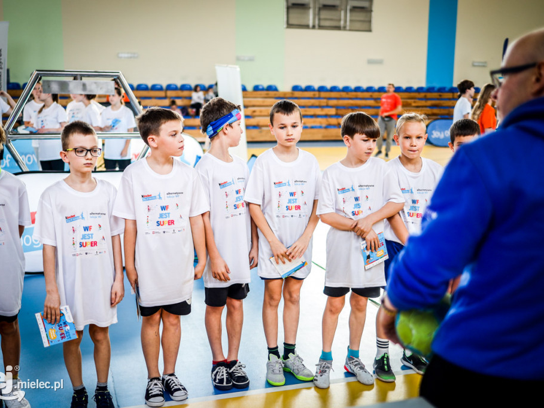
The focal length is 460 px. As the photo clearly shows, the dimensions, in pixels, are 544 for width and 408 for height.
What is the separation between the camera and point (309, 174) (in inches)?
116

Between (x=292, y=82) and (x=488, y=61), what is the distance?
9.28 m

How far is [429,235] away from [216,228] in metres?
1.93

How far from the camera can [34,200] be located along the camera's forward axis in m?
4.38

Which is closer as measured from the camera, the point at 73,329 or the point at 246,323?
the point at 73,329

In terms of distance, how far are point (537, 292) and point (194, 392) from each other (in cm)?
217

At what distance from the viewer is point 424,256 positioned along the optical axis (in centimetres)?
101

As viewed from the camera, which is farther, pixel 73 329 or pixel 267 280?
pixel 267 280

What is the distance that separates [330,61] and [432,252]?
19.2 m

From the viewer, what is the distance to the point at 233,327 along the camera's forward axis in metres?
2.85

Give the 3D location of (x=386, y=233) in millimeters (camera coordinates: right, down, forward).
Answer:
(770, 194, 3084)

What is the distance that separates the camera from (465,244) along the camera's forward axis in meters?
0.98

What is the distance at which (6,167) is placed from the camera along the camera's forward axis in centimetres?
716

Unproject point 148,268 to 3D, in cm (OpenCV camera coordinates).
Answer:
(-68, 36, 253)

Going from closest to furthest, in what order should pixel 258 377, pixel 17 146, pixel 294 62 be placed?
pixel 258 377
pixel 17 146
pixel 294 62

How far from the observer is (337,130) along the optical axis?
1782 cm

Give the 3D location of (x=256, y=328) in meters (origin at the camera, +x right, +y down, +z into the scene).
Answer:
(-0.12, 0.96, 3.54)

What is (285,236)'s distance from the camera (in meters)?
2.89

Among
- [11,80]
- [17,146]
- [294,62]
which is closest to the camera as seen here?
[17,146]

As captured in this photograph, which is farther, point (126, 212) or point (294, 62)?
point (294, 62)

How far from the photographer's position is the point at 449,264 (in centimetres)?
100

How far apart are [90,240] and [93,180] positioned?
0.36 m

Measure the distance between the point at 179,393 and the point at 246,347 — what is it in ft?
2.53
